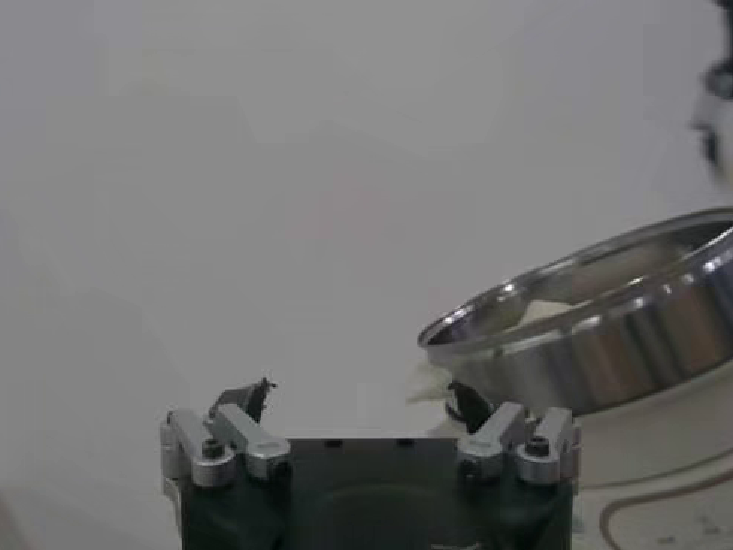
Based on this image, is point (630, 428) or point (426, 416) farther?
point (426, 416)

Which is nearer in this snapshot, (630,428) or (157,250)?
(630,428)

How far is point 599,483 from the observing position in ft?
1.144

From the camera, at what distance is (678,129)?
89.7cm

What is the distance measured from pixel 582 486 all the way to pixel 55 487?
703 mm

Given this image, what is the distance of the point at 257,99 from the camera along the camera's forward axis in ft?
2.445

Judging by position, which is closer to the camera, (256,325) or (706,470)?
(706,470)

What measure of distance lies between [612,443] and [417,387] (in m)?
0.155

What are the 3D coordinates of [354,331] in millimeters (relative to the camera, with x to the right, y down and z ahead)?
(-20, 86, 762)

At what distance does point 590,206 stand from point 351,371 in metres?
0.486

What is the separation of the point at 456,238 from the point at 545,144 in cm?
22.7

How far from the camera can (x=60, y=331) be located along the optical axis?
684 mm

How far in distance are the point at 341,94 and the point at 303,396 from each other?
0.472 m

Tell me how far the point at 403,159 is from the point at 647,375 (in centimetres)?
53.6

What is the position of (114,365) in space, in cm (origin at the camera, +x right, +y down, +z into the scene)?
(-37.1, 13.2, 69.6)

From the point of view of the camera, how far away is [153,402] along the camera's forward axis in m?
0.705

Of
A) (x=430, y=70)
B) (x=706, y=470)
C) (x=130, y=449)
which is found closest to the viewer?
(x=706, y=470)

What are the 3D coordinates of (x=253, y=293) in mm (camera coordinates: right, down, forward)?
(-173, 28, 735)

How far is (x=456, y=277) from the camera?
0.794 meters

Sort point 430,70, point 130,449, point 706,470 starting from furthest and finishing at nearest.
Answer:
1. point 430,70
2. point 130,449
3. point 706,470

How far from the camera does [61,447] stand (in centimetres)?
68.1

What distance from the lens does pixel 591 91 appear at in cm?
86.4

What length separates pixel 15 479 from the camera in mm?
669
